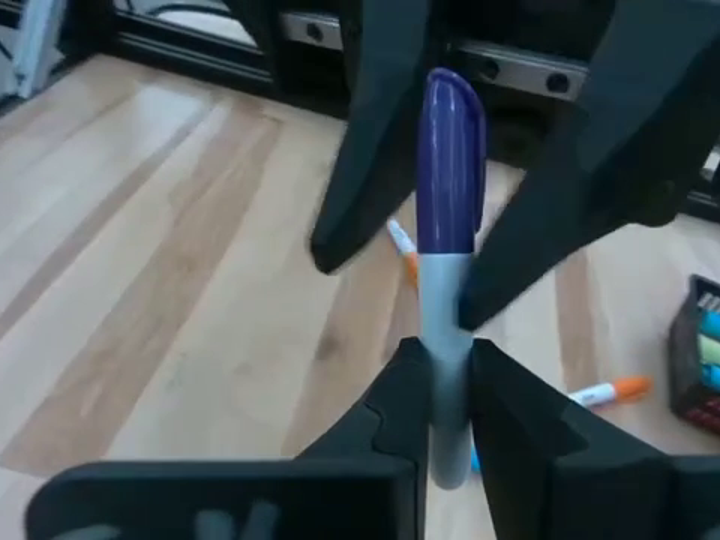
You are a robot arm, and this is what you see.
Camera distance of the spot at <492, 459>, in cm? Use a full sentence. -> The spot at <492, 459> has a depth from the camera of 8 cm.
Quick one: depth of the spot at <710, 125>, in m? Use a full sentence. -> Measured from the camera, the spot at <710, 125> is 0.10 m away.
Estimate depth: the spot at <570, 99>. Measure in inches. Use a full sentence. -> The spot at <570, 99> lies at roughly 5 in from the camera.
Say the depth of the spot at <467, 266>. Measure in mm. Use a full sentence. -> In this image, the depth of the spot at <467, 266> is roughly 94 mm.
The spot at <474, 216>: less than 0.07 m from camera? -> No
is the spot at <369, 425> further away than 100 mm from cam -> No
